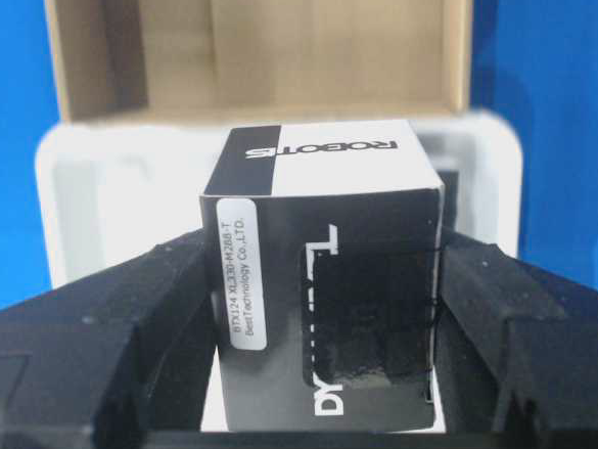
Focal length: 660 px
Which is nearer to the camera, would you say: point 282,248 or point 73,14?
Looking at point 282,248 and point 73,14, what sits nearer the lens is point 282,248.
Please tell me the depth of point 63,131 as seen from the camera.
The image puts point 63,131 at a depth of 39.3 centimeters.
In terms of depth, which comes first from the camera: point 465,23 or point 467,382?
Of the two, point 465,23 and point 467,382, the one nearest the camera is point 467,382.
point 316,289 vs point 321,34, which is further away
As for point 316,289 and point 321,34, the farther away is point 321,34.
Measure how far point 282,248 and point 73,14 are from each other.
As the crow flies, point 282,248 to point 73,14 is 28.9 centimeters.
